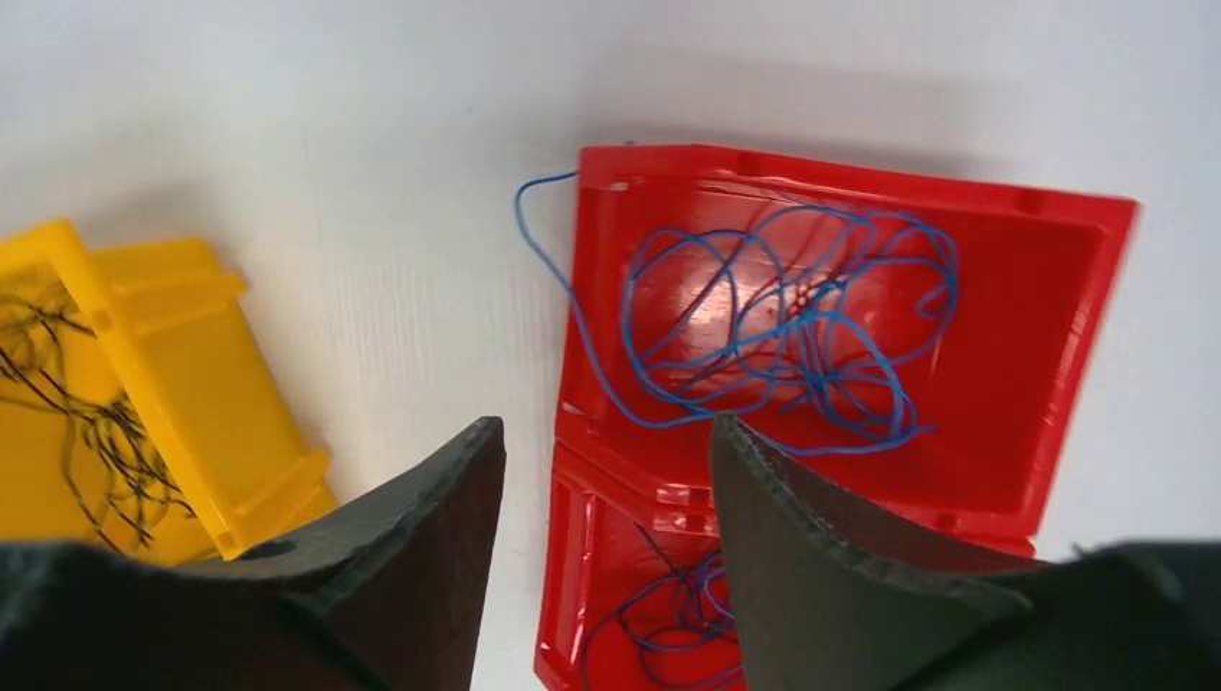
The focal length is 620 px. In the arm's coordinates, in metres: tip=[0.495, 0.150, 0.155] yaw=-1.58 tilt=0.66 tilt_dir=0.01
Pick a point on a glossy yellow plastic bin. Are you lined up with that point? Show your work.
Glossy yellow plastic bin: pixel (154, 341)
Going straight down, the gripper lands at: (612, 342)
Offset right in the picture ≈ -0.172 m
Offset up in the picture ≈ 0.003 m
Picture right, in the arm's axes = (cos(yaw), sin(yaw)) = (cos(-1.58), sin(-1.58)) = (-0.009, -1.000)
Picture up, in the arm's axes = (-sin(yaw), cos(yaw)) = (1.000, -0.009)
Move = offset right × picture right + offset up × picture up = -0.172 × (-0.009, -1.000) + 0.003 × (1.000, -0.009) = (0.005, 0.172) m
New position = tip + move = (0.495, 0.150) + (0.005, 0.172) = (0.500, 0.322) m
Distance to move = √(0.005² + 0.172²) = 0.172 m
Lined up (within 0.02 m)? 0.172 ≥ 0.02, so no
